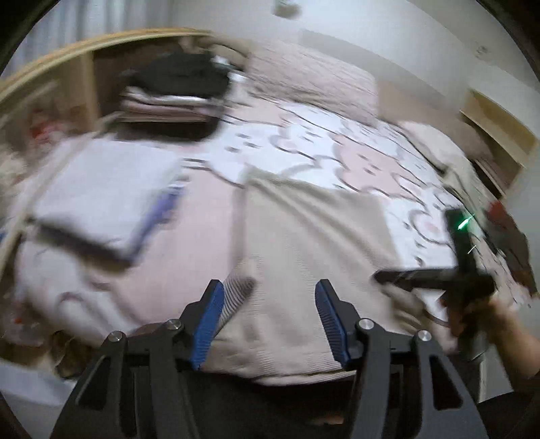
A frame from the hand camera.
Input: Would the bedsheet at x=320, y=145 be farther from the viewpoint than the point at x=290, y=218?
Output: Yes.
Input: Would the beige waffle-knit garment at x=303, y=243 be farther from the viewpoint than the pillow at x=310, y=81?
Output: No.
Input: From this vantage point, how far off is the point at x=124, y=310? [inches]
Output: 7.7 inches.
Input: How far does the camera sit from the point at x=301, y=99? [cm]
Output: 78.8 centimeters.
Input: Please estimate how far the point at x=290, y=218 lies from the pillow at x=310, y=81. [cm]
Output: 80.0 centimeters.
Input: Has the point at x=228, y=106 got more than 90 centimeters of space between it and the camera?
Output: No.
